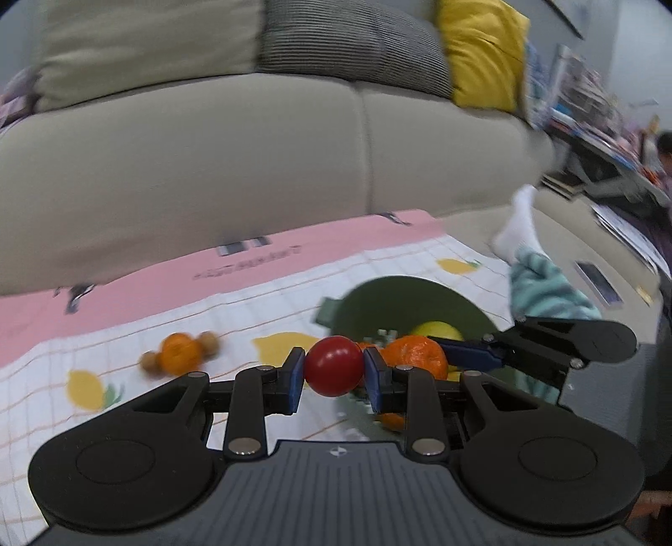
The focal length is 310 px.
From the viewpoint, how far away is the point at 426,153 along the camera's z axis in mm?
651

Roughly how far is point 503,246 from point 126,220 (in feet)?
2.285

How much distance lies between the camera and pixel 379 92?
57.9 cm

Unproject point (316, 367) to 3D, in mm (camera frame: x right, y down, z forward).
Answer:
(-9, 39, 136)

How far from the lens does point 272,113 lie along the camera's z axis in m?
0.469

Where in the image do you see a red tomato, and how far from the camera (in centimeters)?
[333,366], 13.5 centimeters

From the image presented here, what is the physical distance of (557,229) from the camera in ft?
2.626

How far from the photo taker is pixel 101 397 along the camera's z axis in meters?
0.247

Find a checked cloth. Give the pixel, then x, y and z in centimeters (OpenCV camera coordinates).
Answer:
(126, 336), at (-25.8, 7.0, 31.6)

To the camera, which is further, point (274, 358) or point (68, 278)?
point (68, 278)

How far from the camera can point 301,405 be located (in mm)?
292

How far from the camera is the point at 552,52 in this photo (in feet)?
2.817

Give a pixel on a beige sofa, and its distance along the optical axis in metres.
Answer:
[210,147], 0.432 metres

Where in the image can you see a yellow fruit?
[437,329]

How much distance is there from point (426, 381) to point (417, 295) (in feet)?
0.882

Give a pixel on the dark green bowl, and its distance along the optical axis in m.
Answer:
[402, 294], 0.353 m

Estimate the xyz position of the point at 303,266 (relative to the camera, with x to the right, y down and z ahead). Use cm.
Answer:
(-5.1, -2.0, 46.3)

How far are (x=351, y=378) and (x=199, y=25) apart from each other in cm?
56.5

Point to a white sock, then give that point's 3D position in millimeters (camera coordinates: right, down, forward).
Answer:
(518, 227), at (381, -110, 580)

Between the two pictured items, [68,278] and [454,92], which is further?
[454,92]

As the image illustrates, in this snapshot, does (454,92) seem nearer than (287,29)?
No

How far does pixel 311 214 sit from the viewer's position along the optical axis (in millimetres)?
562

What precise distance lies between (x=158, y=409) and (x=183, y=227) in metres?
0.436
